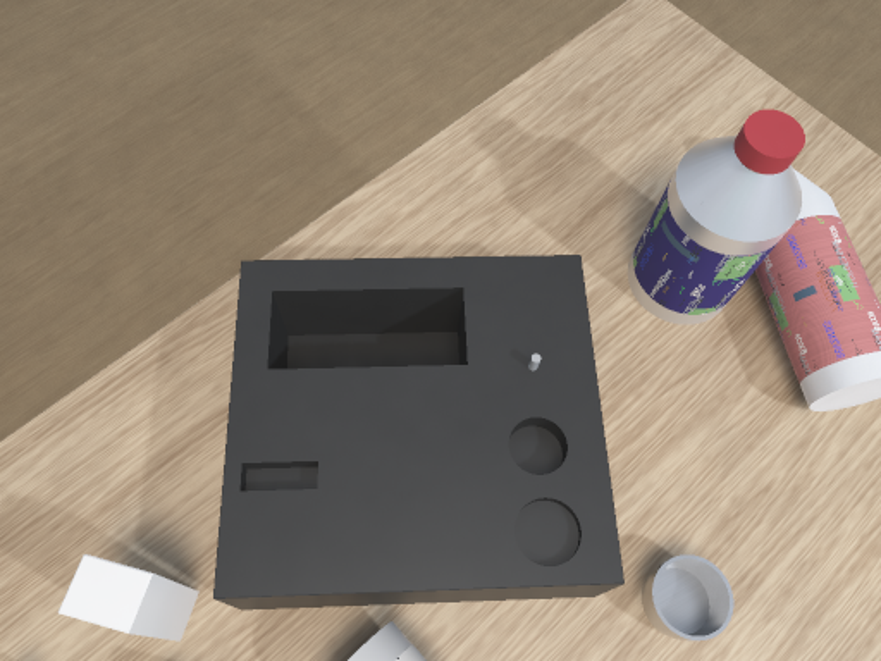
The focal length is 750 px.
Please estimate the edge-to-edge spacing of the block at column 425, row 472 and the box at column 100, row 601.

Approximately 24 millimeters

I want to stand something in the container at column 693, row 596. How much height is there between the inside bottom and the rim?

Approximately 25 millimeters

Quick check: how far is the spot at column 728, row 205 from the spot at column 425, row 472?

Approximately 207 millimeters

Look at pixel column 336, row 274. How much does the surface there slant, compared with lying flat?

Approximately 0 deg

